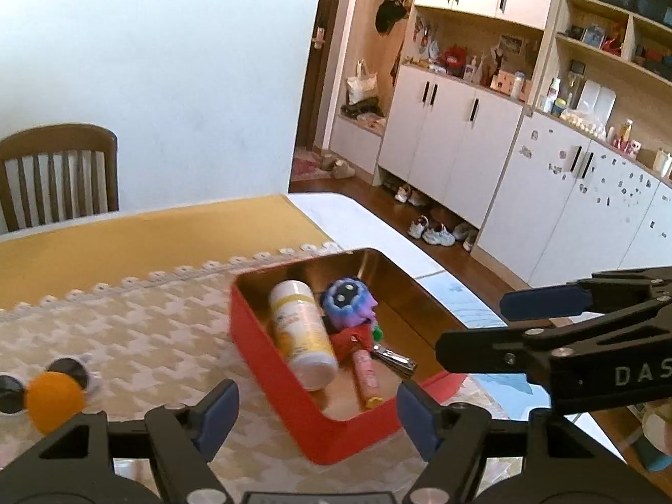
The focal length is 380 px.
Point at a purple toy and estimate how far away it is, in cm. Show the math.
Location: (348, 301)
Opposite edges: (345, 277), (351, 328)
Span in the image = sqrt((351 - 345)^2 + (328 - 277)^2) = 51 px
True span ≈ 5.1 cm
Distance from the camera = focal length * true span / span in the image = 380 * 5.1 / 51 = 38.0 cm
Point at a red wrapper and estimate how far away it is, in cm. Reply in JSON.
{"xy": [348, 339], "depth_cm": 35.7}
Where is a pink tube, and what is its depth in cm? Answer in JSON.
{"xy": [366, 374], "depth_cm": 33.4}
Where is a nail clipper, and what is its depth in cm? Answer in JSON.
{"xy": [396, 359], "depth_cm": 36.6}
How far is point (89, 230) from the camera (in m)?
0.473
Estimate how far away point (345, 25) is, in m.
2.413
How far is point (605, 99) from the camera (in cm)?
137.4
